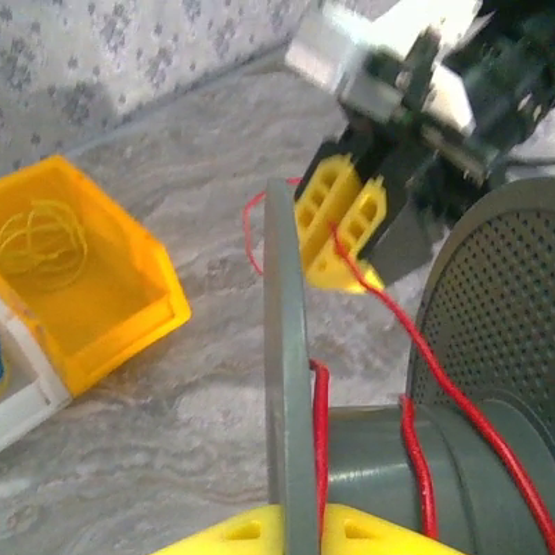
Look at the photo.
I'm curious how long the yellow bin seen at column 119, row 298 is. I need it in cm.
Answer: close to 18.4 cm
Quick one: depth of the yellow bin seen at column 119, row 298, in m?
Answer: It's 0.496 m away.
